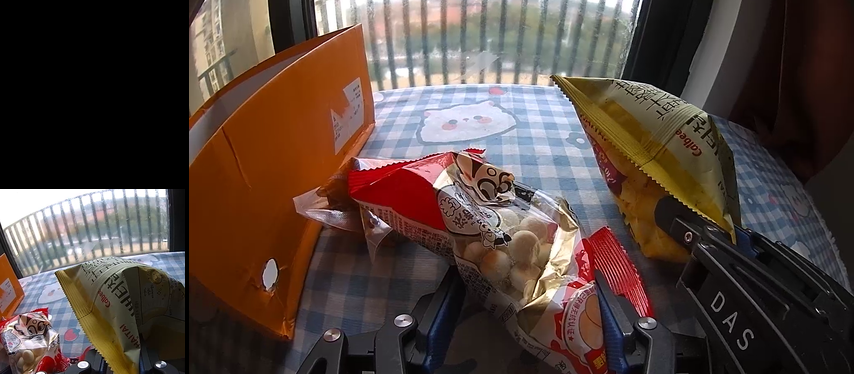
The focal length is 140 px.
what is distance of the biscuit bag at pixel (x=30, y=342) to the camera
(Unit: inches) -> About 5.1 inches
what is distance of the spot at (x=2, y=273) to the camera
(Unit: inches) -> About 10.0 inches
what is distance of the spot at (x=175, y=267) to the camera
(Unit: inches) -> About 9.8 inches
